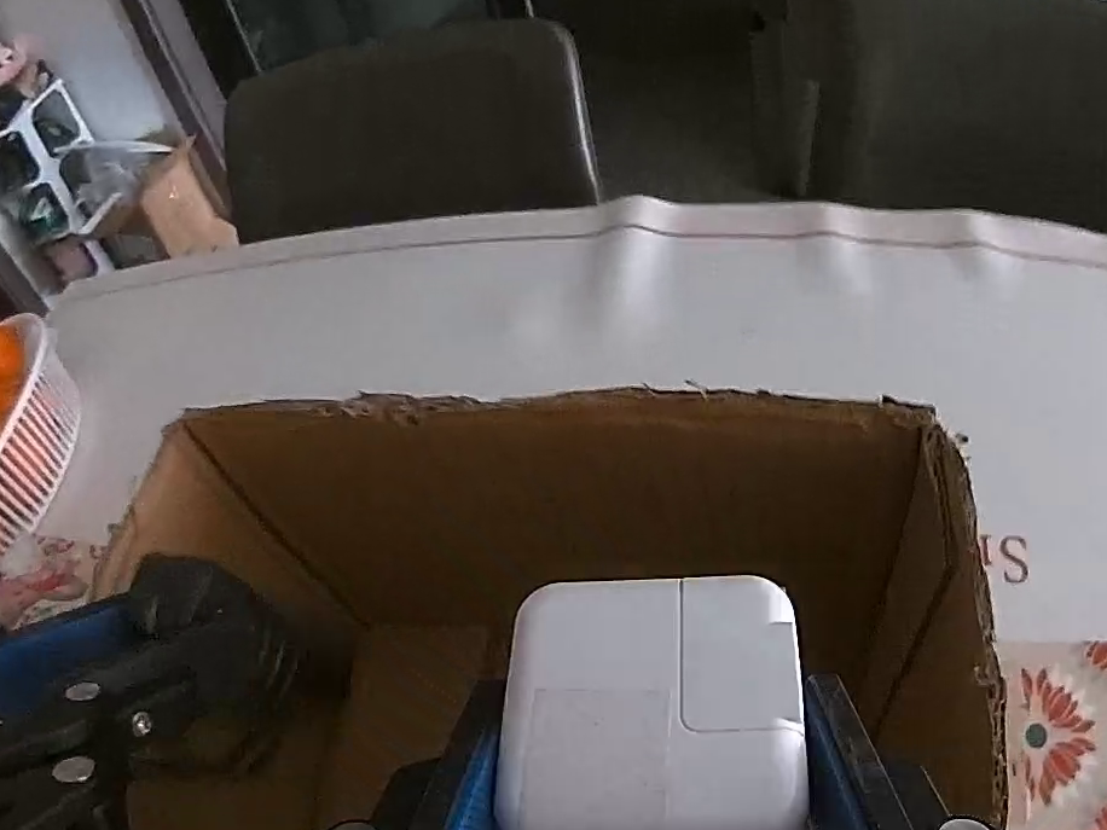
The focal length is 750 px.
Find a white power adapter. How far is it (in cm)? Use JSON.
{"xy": [653, 712], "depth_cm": 10.0}
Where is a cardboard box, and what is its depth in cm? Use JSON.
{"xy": [398, 527], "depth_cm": 24.2}
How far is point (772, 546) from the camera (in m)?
0.214
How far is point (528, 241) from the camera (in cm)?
48.0
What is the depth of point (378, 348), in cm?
44.0
